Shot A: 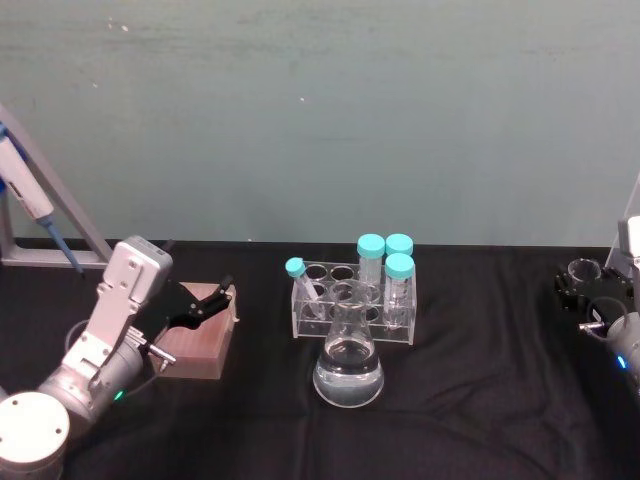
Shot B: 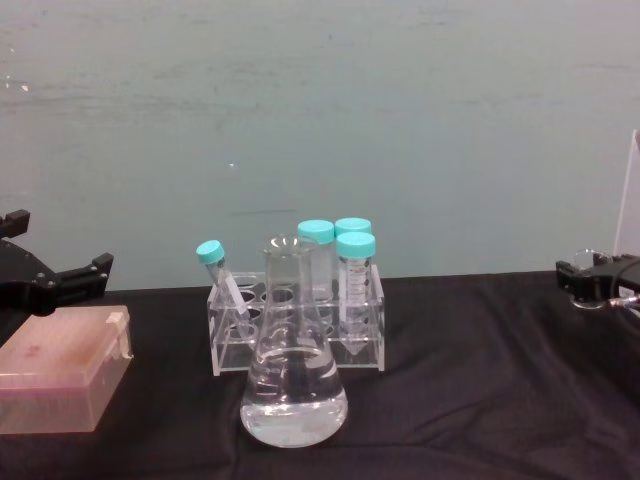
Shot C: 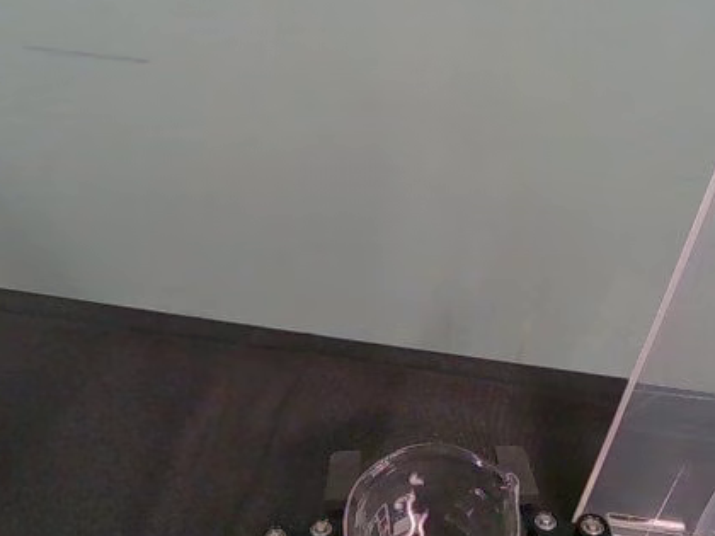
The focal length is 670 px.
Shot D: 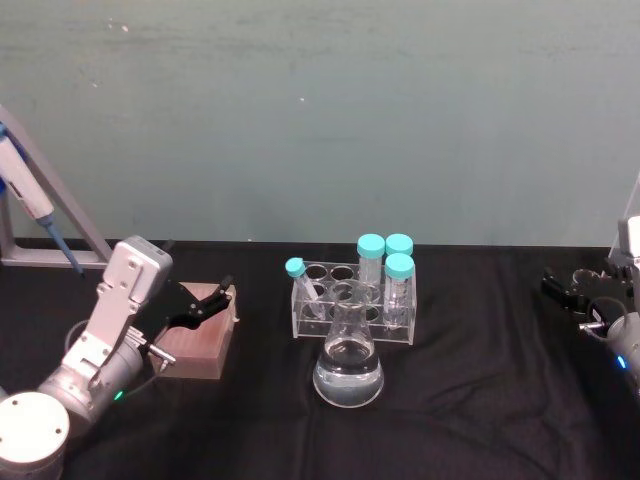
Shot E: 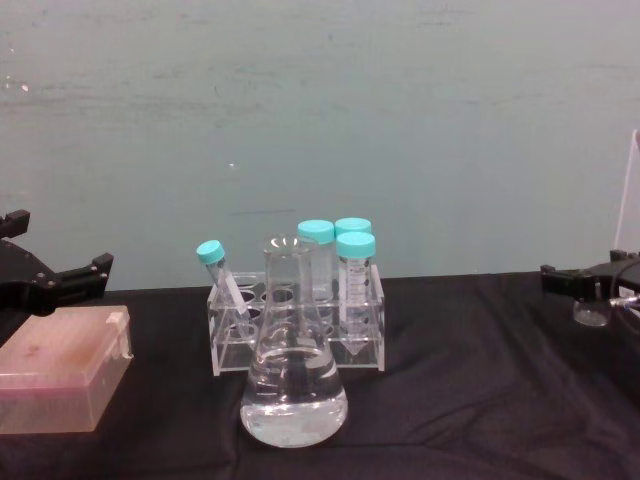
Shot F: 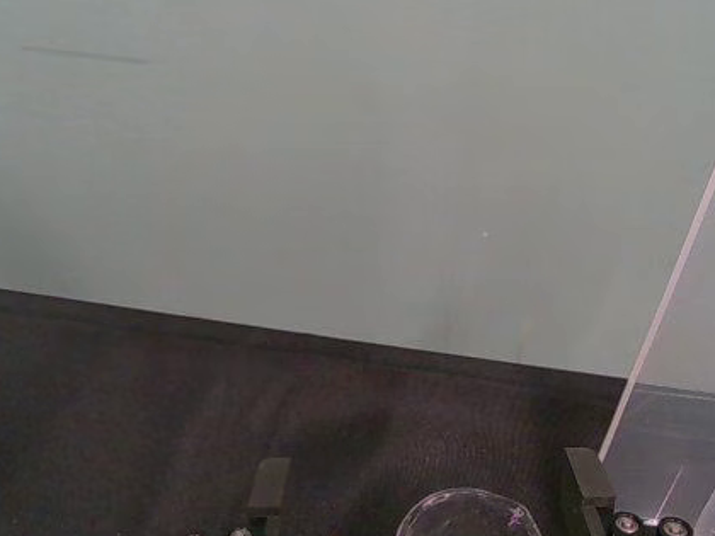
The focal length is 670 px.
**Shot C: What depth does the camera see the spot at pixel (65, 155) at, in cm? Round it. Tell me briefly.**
It's 71cm away.

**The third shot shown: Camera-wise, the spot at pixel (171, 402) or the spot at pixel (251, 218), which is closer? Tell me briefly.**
That's the spot at pixel (171, 402).

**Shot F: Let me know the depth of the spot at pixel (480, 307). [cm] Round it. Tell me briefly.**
Roughly 75cm.

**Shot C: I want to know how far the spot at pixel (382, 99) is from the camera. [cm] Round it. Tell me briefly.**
Looks like 61cm.

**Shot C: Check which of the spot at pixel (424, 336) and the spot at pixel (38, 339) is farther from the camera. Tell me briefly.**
Probably the spot at pixel (424, 336).

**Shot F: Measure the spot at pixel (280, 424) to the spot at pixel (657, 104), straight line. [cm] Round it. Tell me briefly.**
The distance is about 47cm.

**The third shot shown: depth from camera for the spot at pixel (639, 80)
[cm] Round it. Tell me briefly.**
Roughly 56cm from the viewpoint.

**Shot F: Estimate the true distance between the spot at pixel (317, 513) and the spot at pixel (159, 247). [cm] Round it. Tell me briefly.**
I'd say 58cm.

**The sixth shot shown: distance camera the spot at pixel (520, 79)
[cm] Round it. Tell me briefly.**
The camera is 58cm from the spot at pixel (520, 79).

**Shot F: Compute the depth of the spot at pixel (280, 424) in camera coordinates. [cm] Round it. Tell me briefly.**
It's roughly 26cm from the lens.

